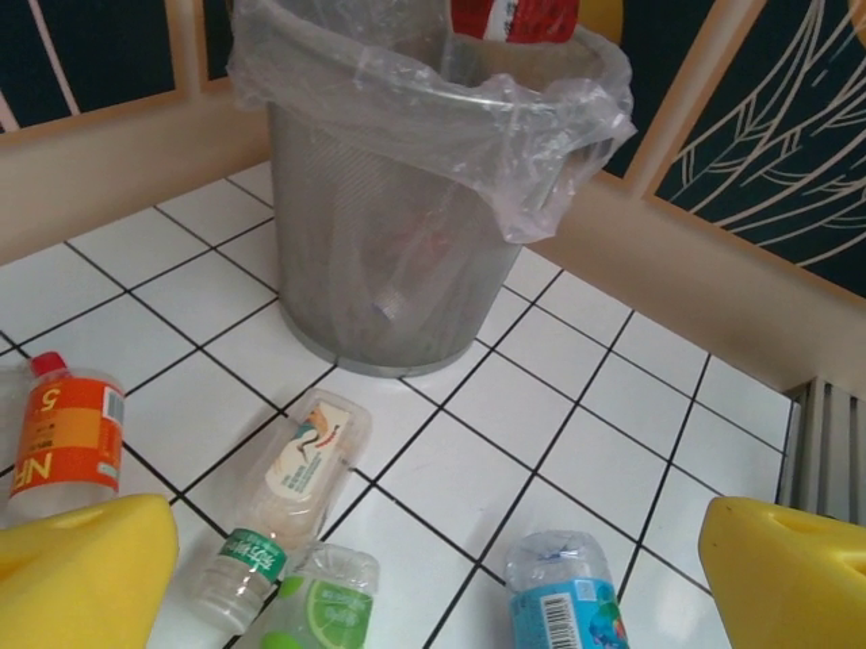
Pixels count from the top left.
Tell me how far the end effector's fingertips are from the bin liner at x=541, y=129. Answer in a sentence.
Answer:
The bin liner at x=541, y=129 is located 26.2 centimeters from the end effector's fingertips.
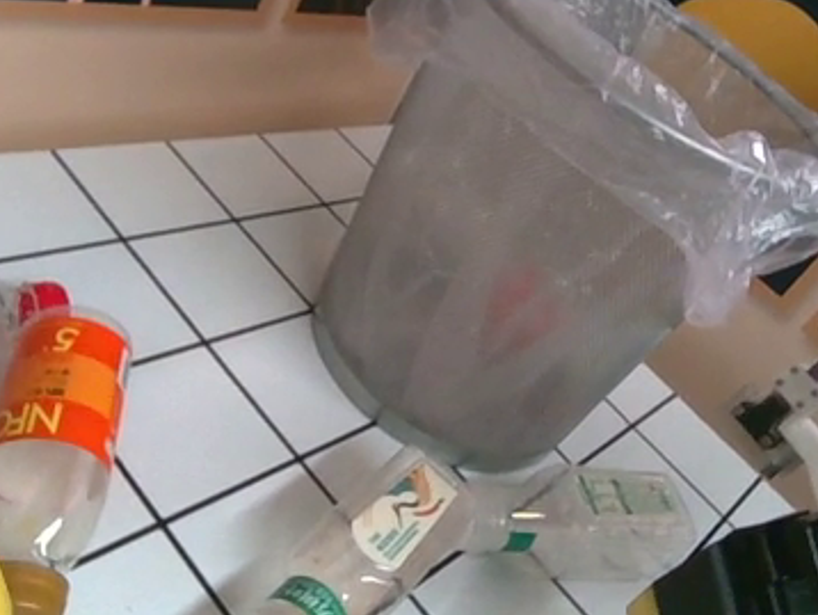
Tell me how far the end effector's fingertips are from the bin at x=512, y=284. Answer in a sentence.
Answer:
The bin at x=512, y=284 is located 43.0 centimeters from the end effector's fingertips.
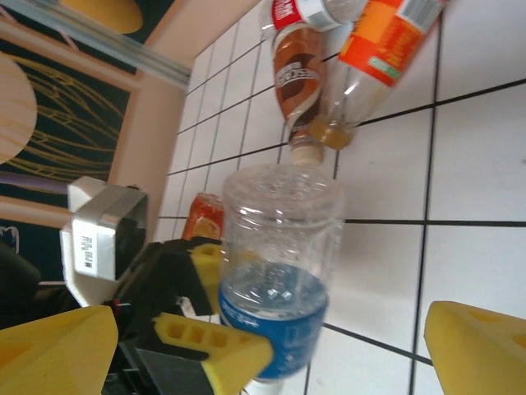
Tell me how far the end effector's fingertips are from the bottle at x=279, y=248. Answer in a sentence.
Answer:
The bottle at x=279, y=248 is located 7.4 centimeters from the end effector's fingertips.
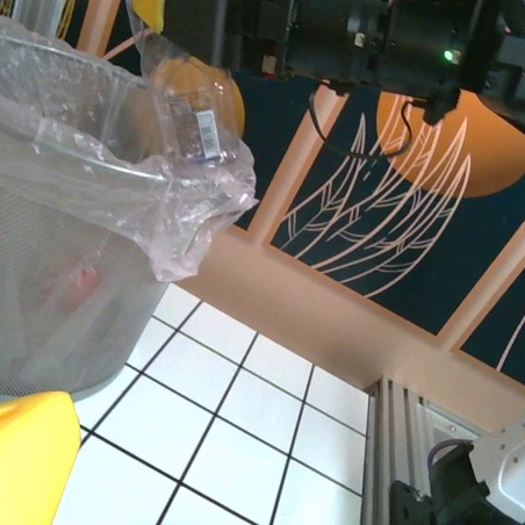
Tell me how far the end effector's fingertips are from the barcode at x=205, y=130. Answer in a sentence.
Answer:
The barcode at x=205, y=130 is located 44.0 centimeters from the end effector's fingertips.
